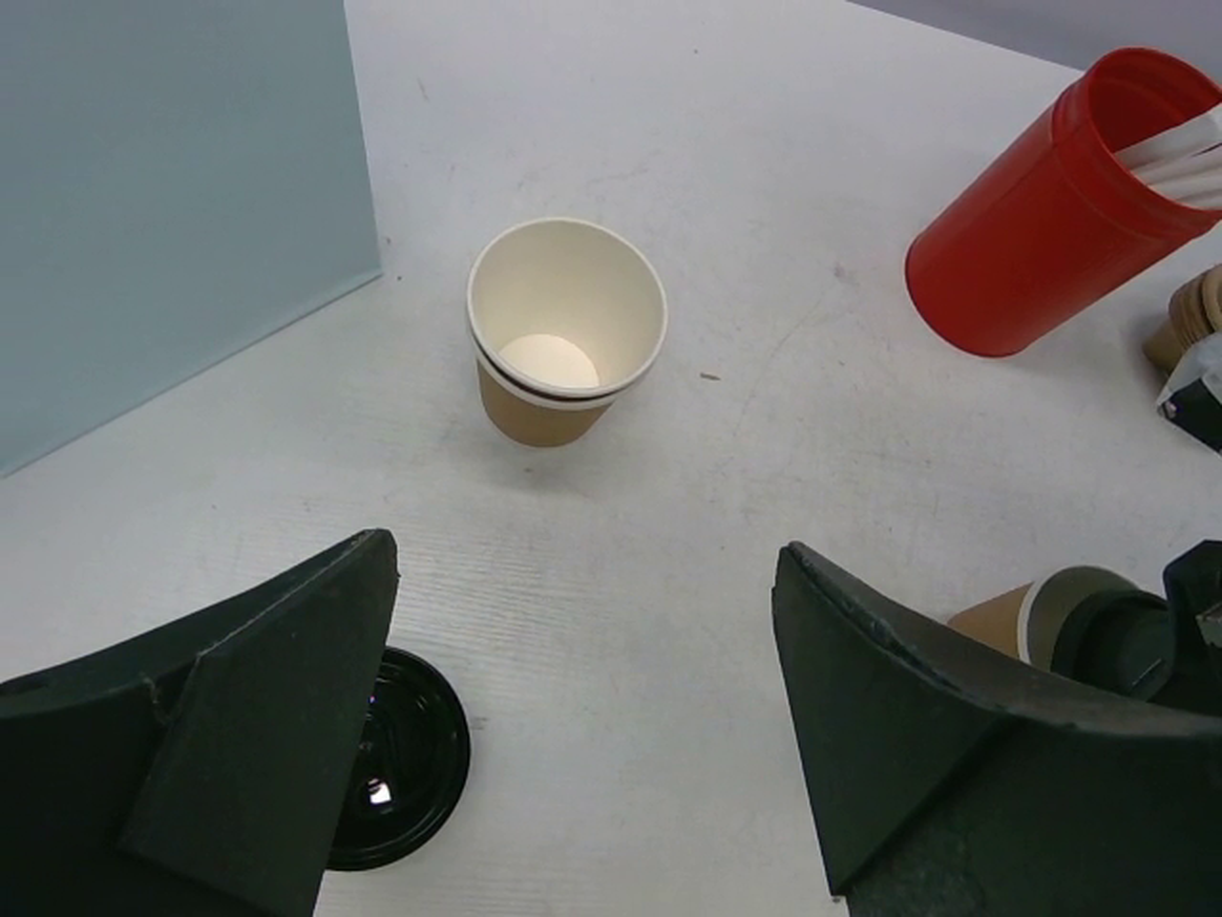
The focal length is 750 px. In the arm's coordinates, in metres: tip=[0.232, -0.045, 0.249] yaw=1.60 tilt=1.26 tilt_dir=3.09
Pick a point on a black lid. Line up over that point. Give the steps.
Black lid: at (413, 755)
Going straight down, the gripper lands at: (492, 670)
Gap right in the image ≈ -0.033 m
Gap up in the image ≈ -0.039 m
Image right, in the arm's axes = (cos(yaw), sin(yaw)) = (cos(1.60), sin(1.60)) = (-0.029, 1.000)
Image up, in the arm's axes = (-sin(yaw), cos(yaw)) = (-1.000, -0.029)
Move = gap right * image right + gap up * image up = -0.033 * (-0.029, 1.000) + (-0.039) * (-1.000, -0.029) = (0.040, -0.032) m
Goal = tip + move = (0.232, -0.045) + (0.040, -0.032) = (0.272, -0.077) m
Distance to move = sqrt(0.040^2 + (-0.032)^2) = 0.051 m
Already lined up (within 0.02 m)? 0.051 >= 0.02, so no
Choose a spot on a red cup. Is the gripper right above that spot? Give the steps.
Red cup: at (1058, 224)
Going straight down, the gripper lands at: (492, 670)
Gap right in the image ≈ 0.274 m
Gap up in the image ≈ 0.225 m
Image right, in the arm's axes = (cos(yaw), sin(yaw)) = (cos(1.60), sin(1.60)) = (-0.029, 1.000)
Image up, in the arm's axes = (-sin(yaw), cos(yaw)) = (-1.000, -0.029)
Move = gap right * image right + gap up * image up = 0.274 * (-0.029, 1.000) + 0.225 * (-1.000, -0.029) = (-0.233, 0.267) m
Goal = tip + move = (0.232, -0.045) + (-0.233, 0.267) = (-0.001, 0.222) m
Distance to move = sqrt((-0.233)^2 + 0.267^2) = 0.354 m
Lined up (within 0.02 m)? 0.354 >= 0.02, so no
